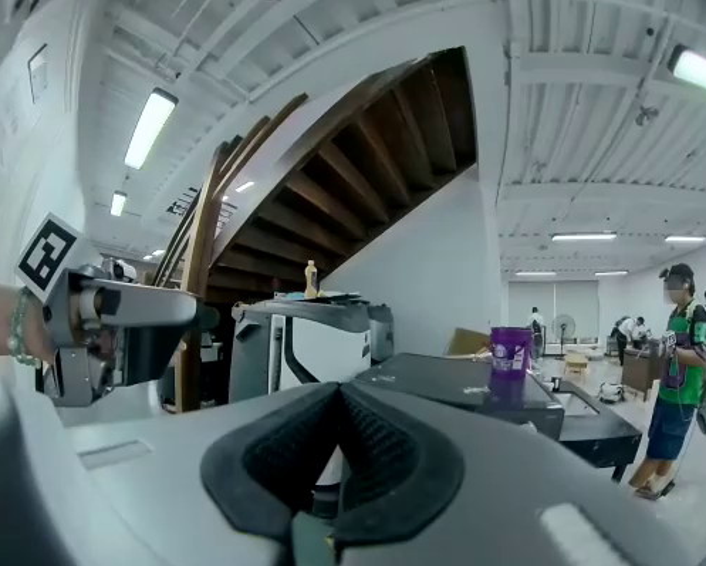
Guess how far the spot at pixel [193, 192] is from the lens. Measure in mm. 2356 mm.
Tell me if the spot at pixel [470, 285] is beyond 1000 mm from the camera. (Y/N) Y.
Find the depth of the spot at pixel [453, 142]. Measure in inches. Somewhere near 64.2 in.
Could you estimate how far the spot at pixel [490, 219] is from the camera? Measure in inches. The depth is 78.5 in.
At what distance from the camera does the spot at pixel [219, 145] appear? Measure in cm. Around 146.7 cm.
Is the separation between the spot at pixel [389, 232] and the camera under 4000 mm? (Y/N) Y.
